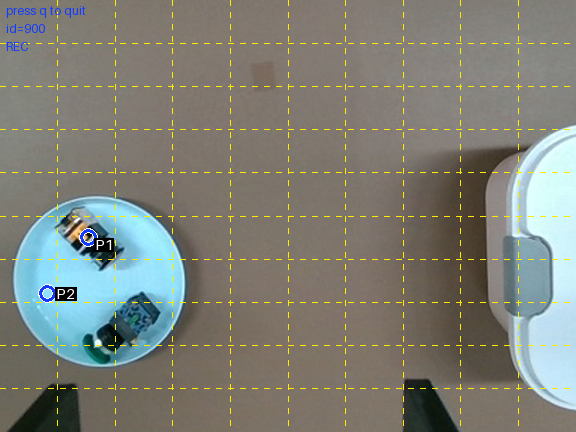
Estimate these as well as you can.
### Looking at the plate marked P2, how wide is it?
18.9 centimeters

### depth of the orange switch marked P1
57.0 centimeters

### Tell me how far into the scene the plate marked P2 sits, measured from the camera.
61.1 centimeters

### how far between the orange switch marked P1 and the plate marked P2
9.8 centimeters

